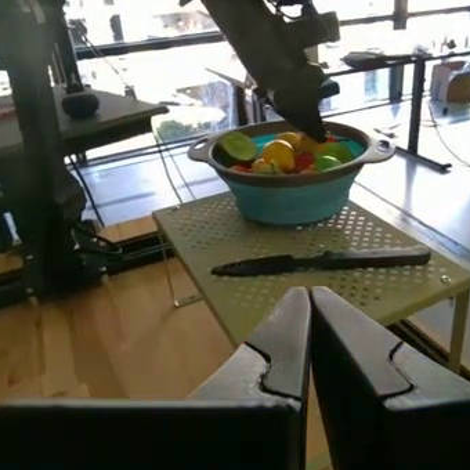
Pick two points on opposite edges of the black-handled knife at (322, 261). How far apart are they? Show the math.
Actual size ≈ 21.6 cm
Edges: (211, 270), (431, 254)
Size in pixels = sqrt((431 - 211)^2 + (270 - 254)^2) = 221 px
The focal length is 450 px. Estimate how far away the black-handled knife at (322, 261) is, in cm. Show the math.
Depth = focal length * actual size / size in pixels = 450 * 21.6 / 221 = 44.0 cm
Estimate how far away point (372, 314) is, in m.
0.380
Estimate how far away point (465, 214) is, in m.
2.559
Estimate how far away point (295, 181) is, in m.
0.450
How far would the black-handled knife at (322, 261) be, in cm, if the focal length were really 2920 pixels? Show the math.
Depth = focal length * actual size / size in pixels = 2920 * 21.6 / 221 = 285.4 cm
